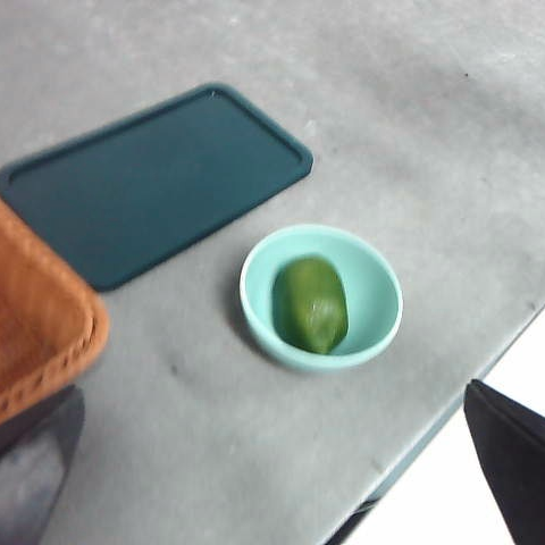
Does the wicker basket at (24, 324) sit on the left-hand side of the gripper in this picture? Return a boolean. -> true
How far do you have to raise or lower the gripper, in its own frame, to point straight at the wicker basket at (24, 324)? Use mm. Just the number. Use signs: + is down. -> 94
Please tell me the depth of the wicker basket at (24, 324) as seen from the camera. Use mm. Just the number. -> 373
